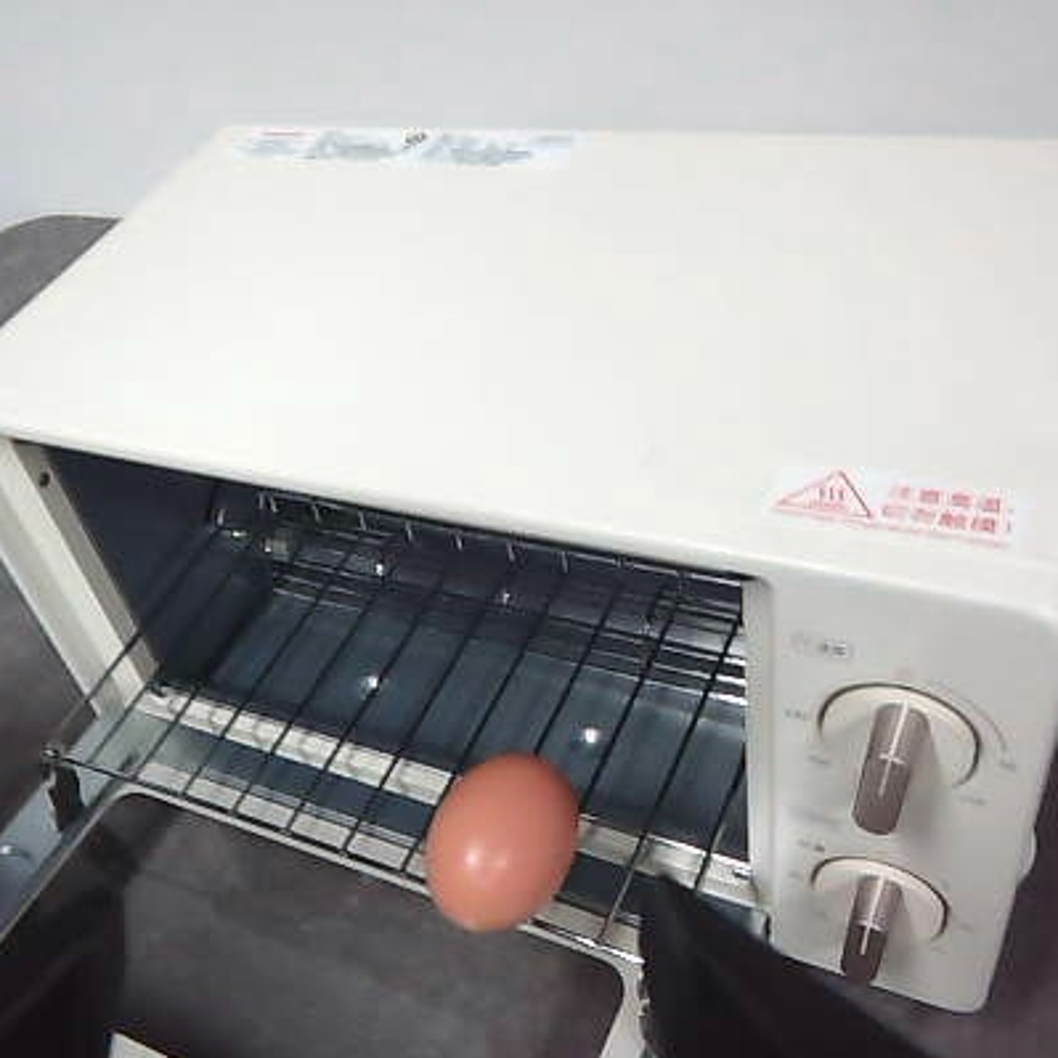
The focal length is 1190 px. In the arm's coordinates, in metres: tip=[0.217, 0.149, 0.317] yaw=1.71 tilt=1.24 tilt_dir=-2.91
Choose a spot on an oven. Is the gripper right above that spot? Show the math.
Oven: at (624, 293)
Going straight down, the gripper lands: below the image
Offset right in the image ≈ 0.058 m
Offset up in the image ≈ 0.274 m
Image right, in the arm's axes = (cos(yaw), sin(yaw)) = (cos(1.71), sin(1.71)) = (-0.139, 0.990)
Image up, in the arm's axes = (-sin(yaw), cos(yaw)) = (-0.990, -0.139)
Move = offset right × image right + offset up × image up = 0.058 × (-0.139, 0.990) + 0.274 × (-0.990, -0.139) = (-0.279, 0.019) m
Target = tip + move = (0.217, 0.149) + (-0.279, 0.019) = (-0.062, 0.168) m
Length of the move = √((-0.279)² + 0.019²) = 0.280 m
Lined up (within 0.02 m)? 0.280 ≥ 0.02, so no
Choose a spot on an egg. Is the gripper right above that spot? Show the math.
Egg: at (507, 841)
Going straight down, the gripper lands: below the image
Offset right in the image ≈ -0.009 m
Offset up in the image ≈ 0.163 m
Image right, in the arm's axes = (cos(yaw), sin(yaw)) = (cos(1.71), sin(1.71)) = (-0.139, 0.990)
Image up, in the arm's axes = (-sin(yaw), cos(yaw)) = (-0.990, -0.139)
Move = offset right × image right + offset up × image up = -0.009 × (-0.139, 0.990) + 0.163 × (-0.990, -0.139) = (-0.160, -0.032) m
Target = tip + move = (0.217, 0.149) + (-0.160, -0.032) = (0.057, 0.117) m
Length of the move = √((-0.160)² + (-0.032)²) = 0.163 m
Lined up (within 0.02 m)? 0.163 ≥ 0.02, so no
